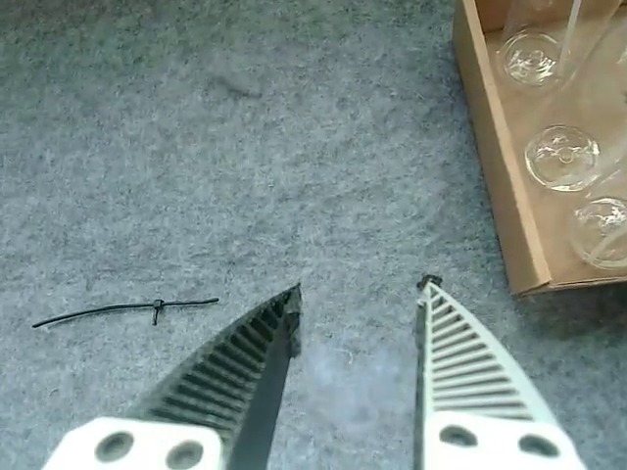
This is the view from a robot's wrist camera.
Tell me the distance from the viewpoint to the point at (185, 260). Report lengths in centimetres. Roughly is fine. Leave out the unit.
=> 25
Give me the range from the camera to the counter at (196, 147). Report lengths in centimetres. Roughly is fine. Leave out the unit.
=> 27
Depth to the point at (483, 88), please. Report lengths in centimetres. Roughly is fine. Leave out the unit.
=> 21
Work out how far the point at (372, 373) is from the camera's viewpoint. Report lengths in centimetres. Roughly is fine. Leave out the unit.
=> 22
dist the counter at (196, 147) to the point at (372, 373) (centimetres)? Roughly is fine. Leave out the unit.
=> 16
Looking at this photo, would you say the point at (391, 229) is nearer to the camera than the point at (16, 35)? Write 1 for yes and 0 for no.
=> 1
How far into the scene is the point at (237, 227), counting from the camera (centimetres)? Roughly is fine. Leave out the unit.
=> 25
